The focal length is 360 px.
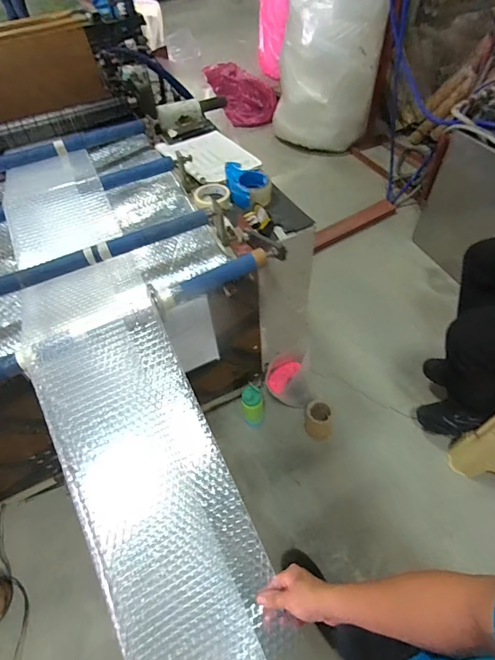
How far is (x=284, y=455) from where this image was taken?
1.347 m

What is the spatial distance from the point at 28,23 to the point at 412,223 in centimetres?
179.2

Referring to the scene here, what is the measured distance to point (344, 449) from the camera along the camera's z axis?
1.293 meters

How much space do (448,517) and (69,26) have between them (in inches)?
76.61

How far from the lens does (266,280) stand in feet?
3.095

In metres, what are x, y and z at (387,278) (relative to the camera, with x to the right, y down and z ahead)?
(0.723, -0.266, 1.827)

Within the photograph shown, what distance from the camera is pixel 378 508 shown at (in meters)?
1.195

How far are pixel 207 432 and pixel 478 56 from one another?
2318 millimetres

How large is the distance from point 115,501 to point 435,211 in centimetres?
182.5

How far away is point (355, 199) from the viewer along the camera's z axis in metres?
2.126

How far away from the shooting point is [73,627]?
108.0cm

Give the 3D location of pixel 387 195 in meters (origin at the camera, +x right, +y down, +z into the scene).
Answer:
(0.823, -0.789, 2.090)

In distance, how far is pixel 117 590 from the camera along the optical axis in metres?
0.501

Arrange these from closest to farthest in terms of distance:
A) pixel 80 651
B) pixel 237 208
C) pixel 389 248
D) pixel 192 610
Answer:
1. pixel 192 610
2. pixel 237 208
3. pixel 80 651
4. pixel 389 248

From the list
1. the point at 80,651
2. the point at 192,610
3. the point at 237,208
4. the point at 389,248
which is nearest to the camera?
the point at 192,610

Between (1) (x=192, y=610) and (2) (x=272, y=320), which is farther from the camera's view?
(2) (x=272, y=320)

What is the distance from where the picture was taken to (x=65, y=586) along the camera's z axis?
44.12 inches

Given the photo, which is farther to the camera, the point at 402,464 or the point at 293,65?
the point at 293,65

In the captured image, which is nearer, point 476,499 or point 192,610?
point 192,610

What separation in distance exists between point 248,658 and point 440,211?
182.8 centimetres

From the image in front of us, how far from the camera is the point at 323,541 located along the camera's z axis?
1144 mm

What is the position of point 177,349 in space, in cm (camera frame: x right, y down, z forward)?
(-19.2, 5.3, 97.6)

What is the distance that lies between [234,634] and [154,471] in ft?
0.819
